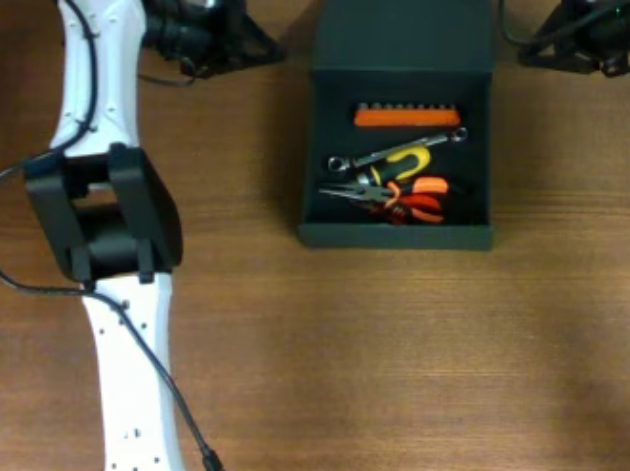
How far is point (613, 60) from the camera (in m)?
0.896
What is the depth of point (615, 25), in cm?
85.0
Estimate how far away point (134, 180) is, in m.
0.675
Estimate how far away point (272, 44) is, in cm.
97.5
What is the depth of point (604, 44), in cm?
86.7
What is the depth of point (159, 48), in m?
0.900
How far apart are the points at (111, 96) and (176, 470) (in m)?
0.311
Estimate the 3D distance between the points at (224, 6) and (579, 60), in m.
0.366
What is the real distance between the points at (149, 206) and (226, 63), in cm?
27.5
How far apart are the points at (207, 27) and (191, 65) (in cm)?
5.8
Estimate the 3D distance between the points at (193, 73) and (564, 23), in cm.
40.0
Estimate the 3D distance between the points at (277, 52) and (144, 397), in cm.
43.0
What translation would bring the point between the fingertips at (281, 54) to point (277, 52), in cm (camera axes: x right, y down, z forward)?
-0.3, -0.1, -0.9
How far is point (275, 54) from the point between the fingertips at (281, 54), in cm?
1.3
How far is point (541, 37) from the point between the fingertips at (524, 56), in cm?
3.3
